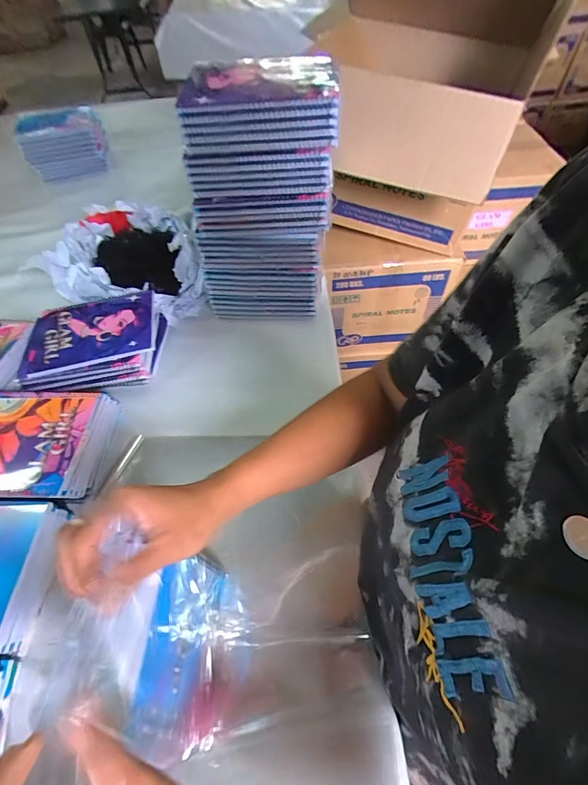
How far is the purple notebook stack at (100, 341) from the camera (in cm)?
63.8
